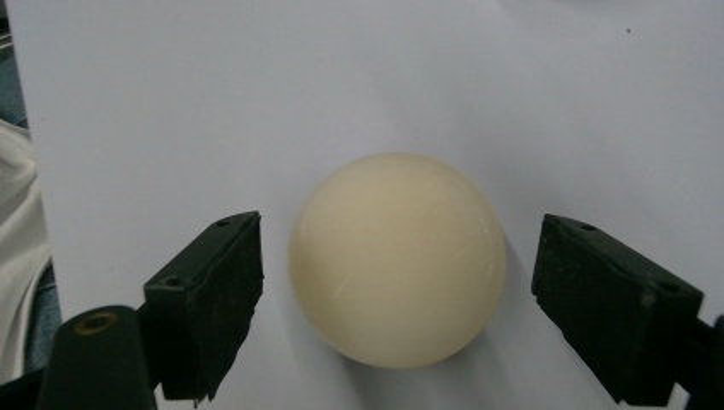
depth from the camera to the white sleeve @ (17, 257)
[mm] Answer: 243 mm
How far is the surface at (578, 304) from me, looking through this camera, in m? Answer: 0.080 m
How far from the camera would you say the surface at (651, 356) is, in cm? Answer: 6.5 cm
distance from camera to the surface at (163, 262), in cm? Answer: 15.3 cm
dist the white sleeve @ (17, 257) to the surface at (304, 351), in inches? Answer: 9.1 in
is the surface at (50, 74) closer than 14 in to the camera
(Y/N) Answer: Y
